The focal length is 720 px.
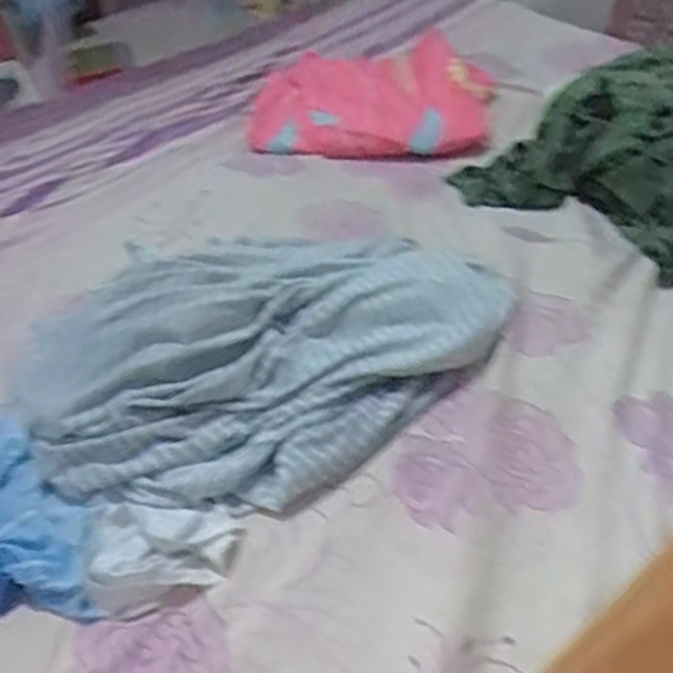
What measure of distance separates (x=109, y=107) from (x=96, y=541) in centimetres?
95.0

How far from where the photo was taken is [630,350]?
2.781ft

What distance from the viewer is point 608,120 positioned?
3.418ft

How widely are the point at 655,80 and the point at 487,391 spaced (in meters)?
0.587

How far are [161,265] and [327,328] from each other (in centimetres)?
19.8

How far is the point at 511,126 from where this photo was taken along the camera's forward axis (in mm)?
1361

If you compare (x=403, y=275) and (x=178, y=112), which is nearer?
(x=403, y=275)

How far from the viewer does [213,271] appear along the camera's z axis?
2.728 feet

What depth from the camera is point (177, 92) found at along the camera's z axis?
1.446 meters

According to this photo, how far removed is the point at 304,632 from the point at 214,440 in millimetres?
223

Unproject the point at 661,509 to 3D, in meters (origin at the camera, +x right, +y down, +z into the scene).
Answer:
(0.305, 0.163, 0.677)

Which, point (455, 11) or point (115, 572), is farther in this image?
point (455, 11)

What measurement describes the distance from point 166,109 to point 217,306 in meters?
0.778

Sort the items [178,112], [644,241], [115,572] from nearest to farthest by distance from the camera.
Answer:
[115,572] < [644,241] < [178,112]

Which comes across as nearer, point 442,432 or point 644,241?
point 442,432

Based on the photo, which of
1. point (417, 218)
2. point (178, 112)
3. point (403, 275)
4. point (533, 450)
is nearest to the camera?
point (533, 450)

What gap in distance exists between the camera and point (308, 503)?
2.386 ft

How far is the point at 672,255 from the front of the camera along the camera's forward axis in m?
0.974

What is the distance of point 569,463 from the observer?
2.393 feet

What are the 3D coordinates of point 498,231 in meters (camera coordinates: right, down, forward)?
(0.241, -0.156, 1.072)

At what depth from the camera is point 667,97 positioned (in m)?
1.026

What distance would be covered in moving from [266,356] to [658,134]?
0.637 metres

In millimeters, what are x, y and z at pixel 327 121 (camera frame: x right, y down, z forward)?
(-16, -356, 1195)
